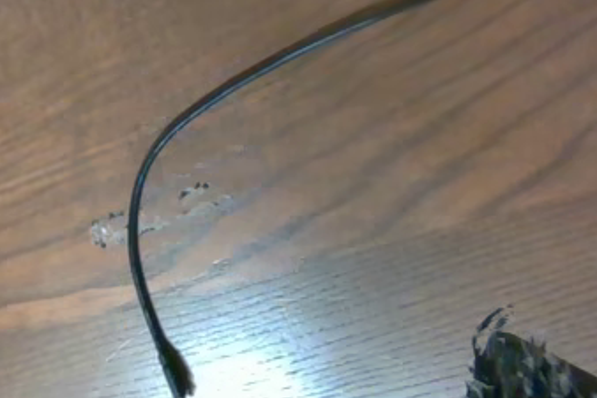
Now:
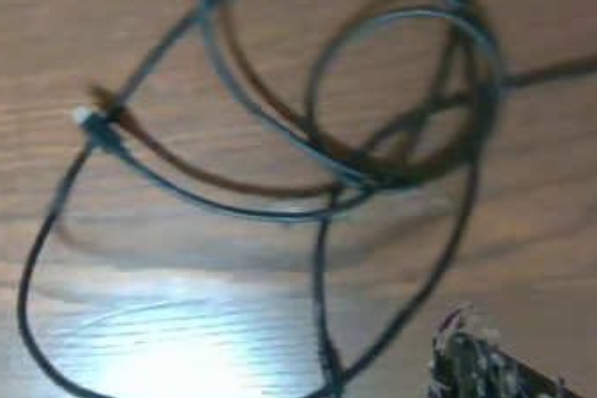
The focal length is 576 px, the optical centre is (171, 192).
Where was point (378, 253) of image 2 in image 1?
[186, 254]
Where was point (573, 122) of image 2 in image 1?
[319, 98]
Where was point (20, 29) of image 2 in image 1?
out of view
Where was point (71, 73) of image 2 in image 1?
out of view
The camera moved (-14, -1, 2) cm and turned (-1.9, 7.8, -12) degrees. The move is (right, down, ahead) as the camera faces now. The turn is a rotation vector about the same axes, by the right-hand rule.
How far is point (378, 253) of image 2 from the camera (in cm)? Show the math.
Match in image 1: (186, 254)
Lens distortion: small
Without the rotation = (186, 254) rotated by (1.9, -7.8, 12) degrees = (97, 229)
Shift in x = 97 - 378 = -281 px
Pixels from centre = 97 - 171 = -74 px
Depth = (focal length * move right - pixels from centre * move ahead) / shift = (576 * (-14) - (-74) * 2) / (-281) = (-8064 - (-148)) / (-281) = -7916 / (-281) = 28.2 cm
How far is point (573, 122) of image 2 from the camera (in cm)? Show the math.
Match in image 1: (319, 98)
Lens distortion: small
Without the rotation = (319, 98) rotated by (1.9, -7.8, 12) degrees = (257, 105)
Shift in x = 257 - 573 = -316 px
Pixels from centre = 257 - 171 = 86 px
Depth = (focal length * move right - pixels from centre * move ahead) / shift = (576 * (-14) - 86 * 2) / (-316) = (-8064 - 172) / (-316) = -8236 / (-316) = 26.1 cm
